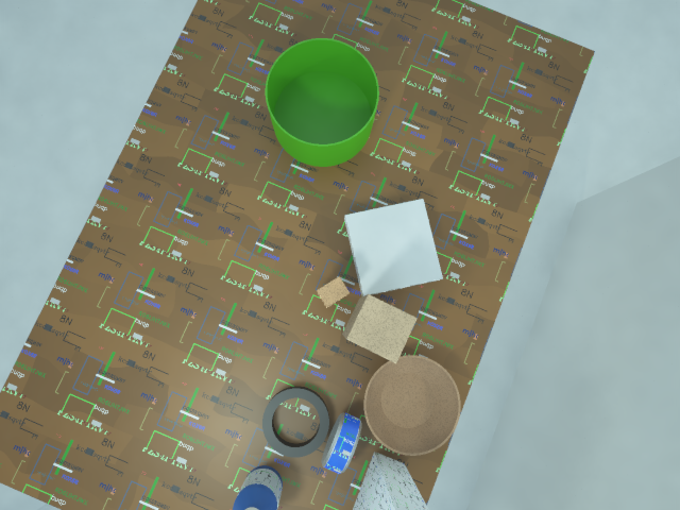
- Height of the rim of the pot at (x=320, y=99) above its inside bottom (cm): 9.8
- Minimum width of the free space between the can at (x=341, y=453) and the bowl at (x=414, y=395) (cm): 0.8
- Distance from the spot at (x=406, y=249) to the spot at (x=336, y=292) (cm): 15.7
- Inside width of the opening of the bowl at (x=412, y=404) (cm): 14.6
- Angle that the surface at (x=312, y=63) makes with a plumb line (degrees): 0
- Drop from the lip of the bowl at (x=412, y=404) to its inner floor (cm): 4.1
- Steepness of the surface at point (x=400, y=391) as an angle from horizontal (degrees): 0
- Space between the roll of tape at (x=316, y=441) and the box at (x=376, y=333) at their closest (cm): 10.3
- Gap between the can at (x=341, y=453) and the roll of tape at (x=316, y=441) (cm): 0.6
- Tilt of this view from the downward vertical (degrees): 7
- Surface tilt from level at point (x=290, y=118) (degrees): 0
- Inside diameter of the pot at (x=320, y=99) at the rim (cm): 17.3
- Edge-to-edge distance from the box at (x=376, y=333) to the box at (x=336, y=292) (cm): 2.1
